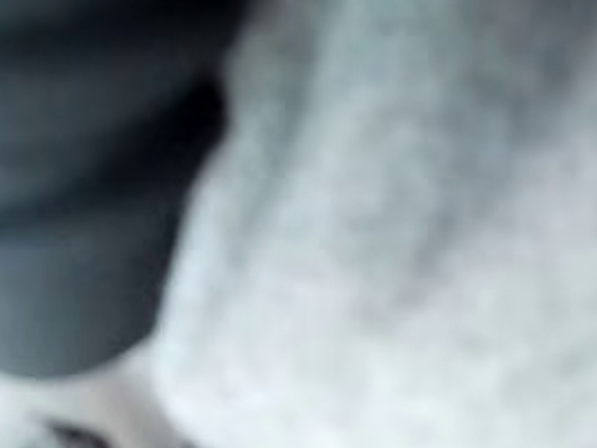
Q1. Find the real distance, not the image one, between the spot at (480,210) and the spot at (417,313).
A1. 0.6in or so.

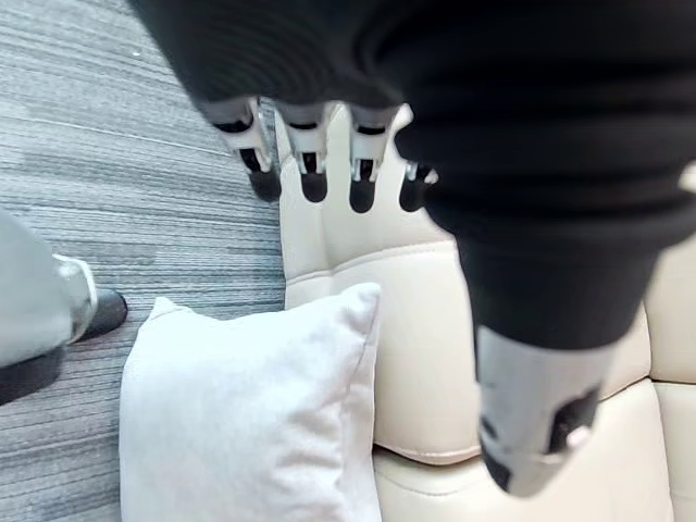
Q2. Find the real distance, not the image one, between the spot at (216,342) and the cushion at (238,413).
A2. 2.8in or so.

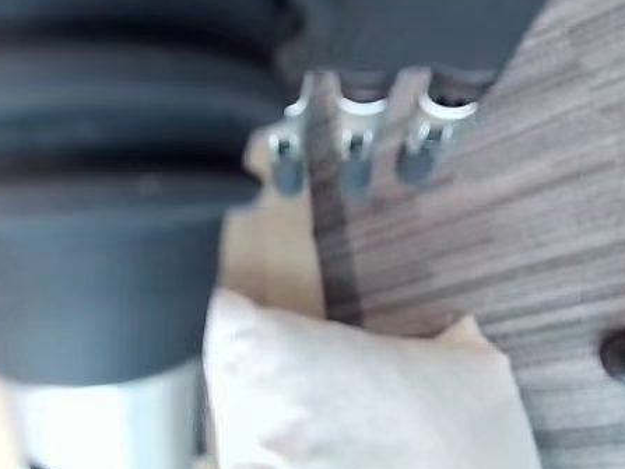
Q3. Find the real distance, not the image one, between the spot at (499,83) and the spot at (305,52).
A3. 23.1in or so.

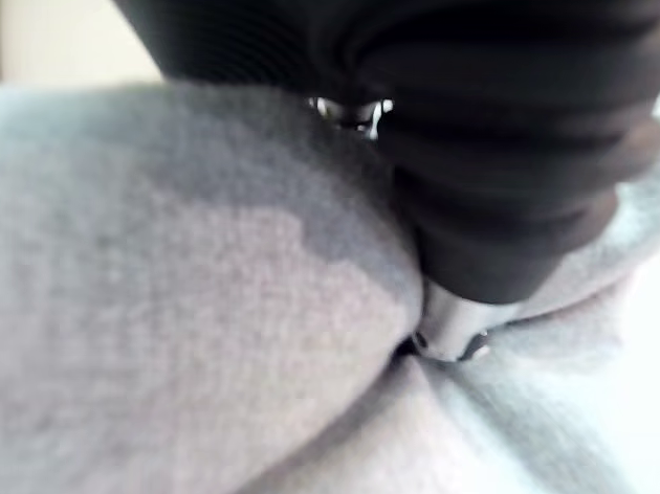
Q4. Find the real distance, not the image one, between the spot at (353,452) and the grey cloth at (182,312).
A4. 2.0in or so.

